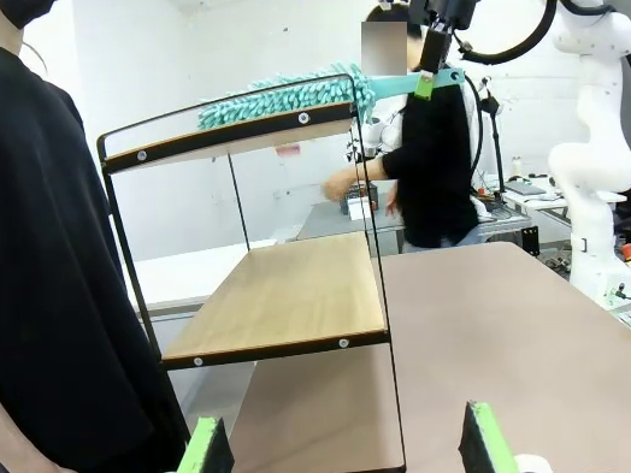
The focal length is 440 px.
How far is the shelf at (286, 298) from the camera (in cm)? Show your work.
Actual size ≈ 19.6 cm
Endpoints: (196, 311), (377, 285)
Apparent size = √((377 - 196)² + (311 - 285)²) = 183 px
Depth = focal length · actual size / apparent size = 440 · 19.6 / 183 = 47.1 cm
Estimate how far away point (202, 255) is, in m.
1.576
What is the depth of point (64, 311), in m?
0.493
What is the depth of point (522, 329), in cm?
62.8
